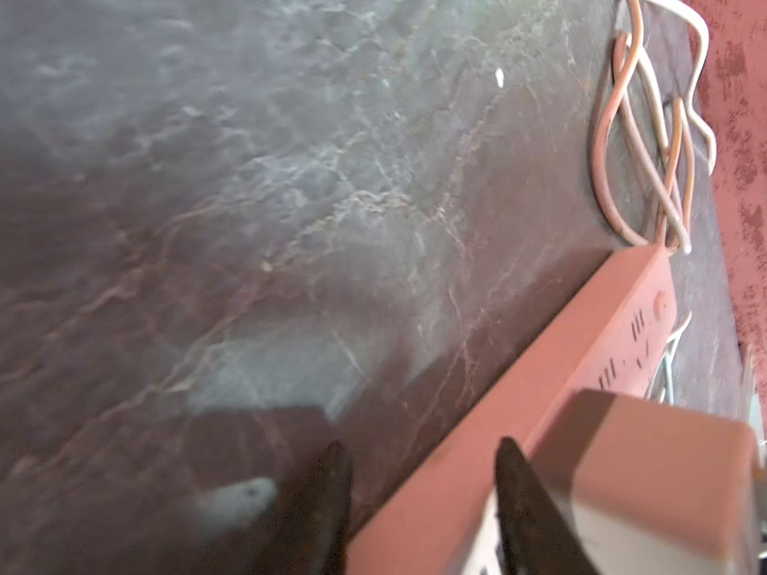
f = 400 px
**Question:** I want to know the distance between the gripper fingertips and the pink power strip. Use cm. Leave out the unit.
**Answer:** 1.6

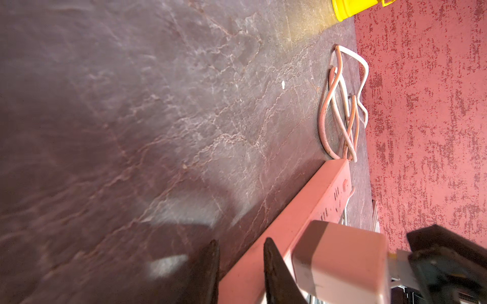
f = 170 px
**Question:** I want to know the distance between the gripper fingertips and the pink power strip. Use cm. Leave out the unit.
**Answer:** 8.8

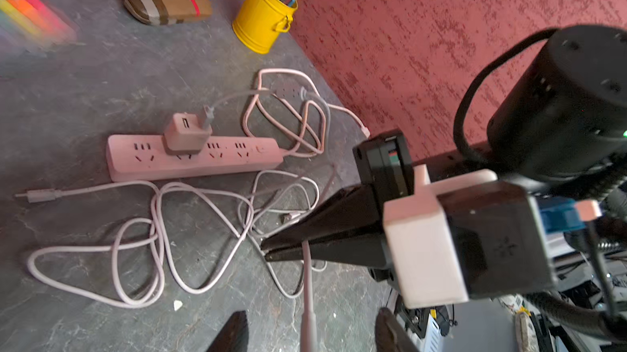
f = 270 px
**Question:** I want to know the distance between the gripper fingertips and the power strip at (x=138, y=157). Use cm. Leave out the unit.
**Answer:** 27.9

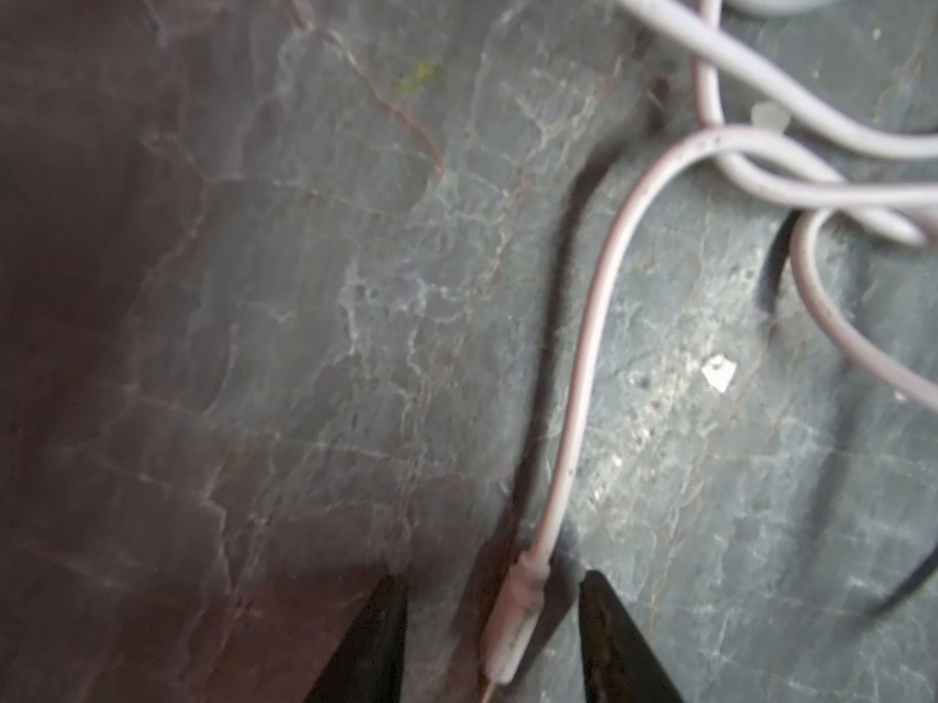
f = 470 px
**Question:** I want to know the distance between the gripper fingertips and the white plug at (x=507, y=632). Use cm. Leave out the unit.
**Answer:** 0.7

